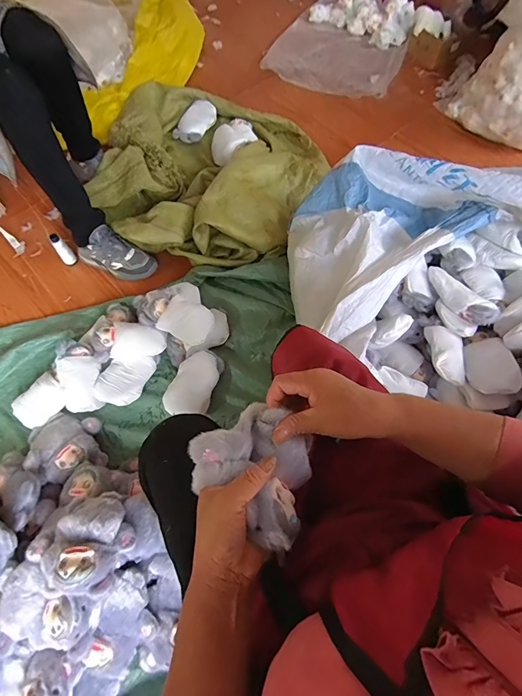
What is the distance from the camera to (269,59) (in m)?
1.447

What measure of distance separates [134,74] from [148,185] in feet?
1.811

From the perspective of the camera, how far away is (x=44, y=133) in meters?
0.835

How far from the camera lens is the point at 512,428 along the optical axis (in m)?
0.355

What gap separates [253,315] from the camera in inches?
39.16

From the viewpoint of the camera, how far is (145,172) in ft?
3.589

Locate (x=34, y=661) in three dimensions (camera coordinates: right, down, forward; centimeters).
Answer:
(-40.4, 55.9, 63.9)

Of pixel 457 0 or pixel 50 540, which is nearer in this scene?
pixel 50 540

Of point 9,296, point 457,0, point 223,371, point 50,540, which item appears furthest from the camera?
point 457,0

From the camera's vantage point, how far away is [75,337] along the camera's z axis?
0.993 meters

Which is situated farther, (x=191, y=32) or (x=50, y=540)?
(x=191, y=32)

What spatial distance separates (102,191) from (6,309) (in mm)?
468

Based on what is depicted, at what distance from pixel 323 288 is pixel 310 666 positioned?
0.769 m

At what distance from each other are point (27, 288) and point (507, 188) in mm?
1278

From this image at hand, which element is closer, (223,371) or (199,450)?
(199,450)

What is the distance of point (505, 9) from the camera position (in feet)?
3.478

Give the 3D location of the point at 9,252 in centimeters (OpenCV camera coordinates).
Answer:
(-79.0, -30.1, 112.5)

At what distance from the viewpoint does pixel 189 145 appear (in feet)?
4.239

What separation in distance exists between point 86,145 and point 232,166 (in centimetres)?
45.7

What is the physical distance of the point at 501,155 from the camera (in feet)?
4.246

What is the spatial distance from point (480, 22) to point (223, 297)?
5.622 feet

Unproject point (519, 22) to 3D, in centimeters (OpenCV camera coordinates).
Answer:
(76.6, -96.3, 105.9)

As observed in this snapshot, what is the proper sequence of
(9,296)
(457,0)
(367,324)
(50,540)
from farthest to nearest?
1. (457,0)
2. (9,296)
3. (367,324)
4. (50,540)
